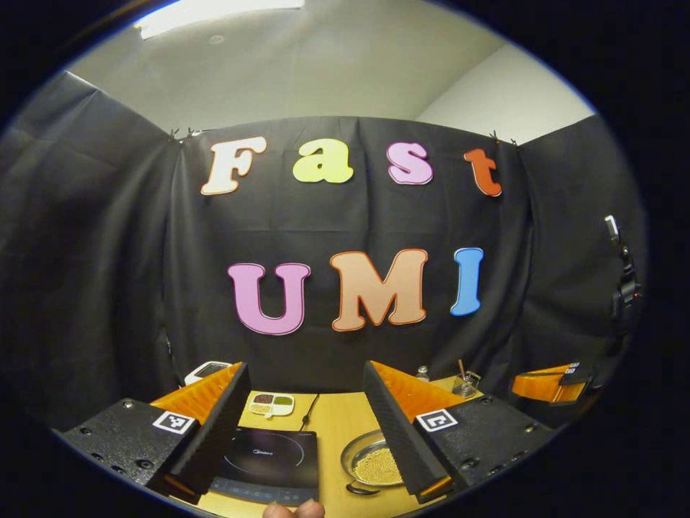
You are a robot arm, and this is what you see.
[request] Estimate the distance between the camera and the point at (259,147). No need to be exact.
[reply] Roughly 77cm.
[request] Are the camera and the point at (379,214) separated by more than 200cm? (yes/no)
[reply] No.
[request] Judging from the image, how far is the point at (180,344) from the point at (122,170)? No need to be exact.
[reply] Roughly 83cm.
